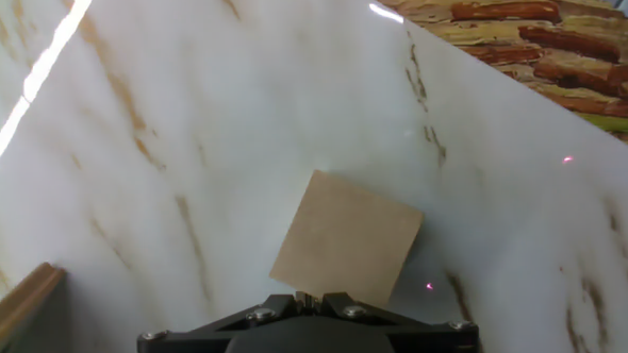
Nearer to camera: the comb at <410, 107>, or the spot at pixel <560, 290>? no comb in view
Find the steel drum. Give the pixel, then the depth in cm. no steel drum in view
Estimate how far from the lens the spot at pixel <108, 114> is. 31.5 centimetres
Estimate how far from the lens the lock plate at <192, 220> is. not in frame
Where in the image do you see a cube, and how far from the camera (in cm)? <347, 237>, 23.9 centimetres
